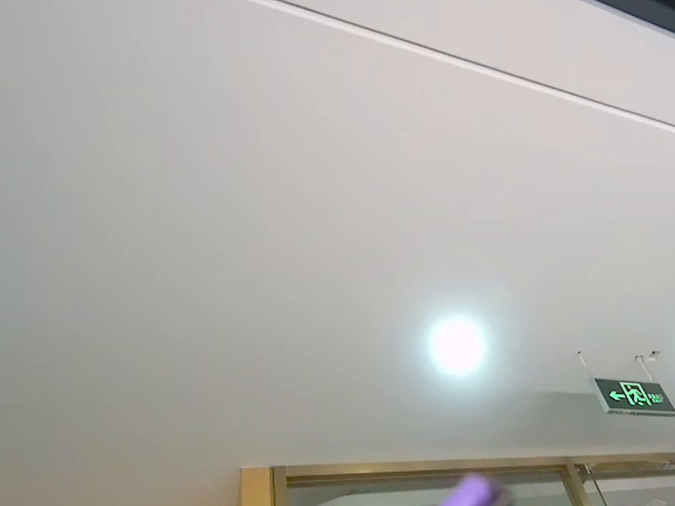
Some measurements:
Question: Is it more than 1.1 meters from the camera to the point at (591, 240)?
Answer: yes

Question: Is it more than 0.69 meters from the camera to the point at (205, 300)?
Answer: yes

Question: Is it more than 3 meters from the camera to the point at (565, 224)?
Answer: no

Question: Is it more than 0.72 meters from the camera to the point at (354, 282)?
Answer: yes

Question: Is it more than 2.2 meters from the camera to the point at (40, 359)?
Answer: no

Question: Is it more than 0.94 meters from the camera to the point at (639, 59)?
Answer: yes

